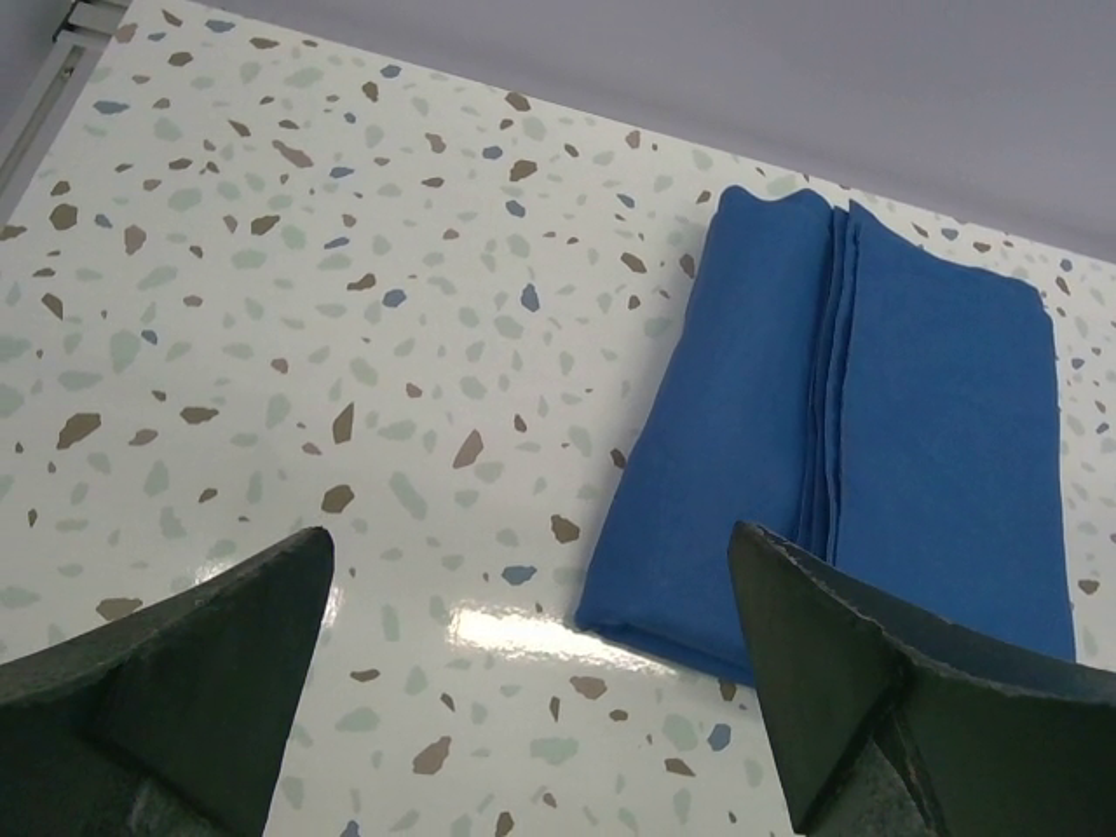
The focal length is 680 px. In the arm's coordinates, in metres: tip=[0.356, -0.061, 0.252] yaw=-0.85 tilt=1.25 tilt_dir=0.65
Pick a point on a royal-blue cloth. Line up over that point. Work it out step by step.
Royal-blue cloth: at (858, 396)
Going straight down, the gripper lands at: (451, 642)
Error right in the picture ~ 0.217 m
Error up in the picture ~ 0.132 m
Picture right, in the arm's axes = (cos(yaw), sin(yaw)) = (cos(-0.85), sin(-0.85)) = (0.660, -0.751)
Picture up, in the arm's axes = (-sin(yaw), cos(yaw)) = (0.751, 0.660)
Move = error right * picture right + error up * picture up = 0.217 * (0.660, -0.751) + 0.132 * (0.751, 0.660) = (0.242, -0.076) m
Target = tip + move = (0.356, -0.061) + (0.242, -0.076) = (0.598, -0.137) m
Distance to move = sqrt(0.242**2 + (-0.076)**2) = 0.254 m
Lined up already (within 0.02 m)? 0.254 >= 0.02, so no
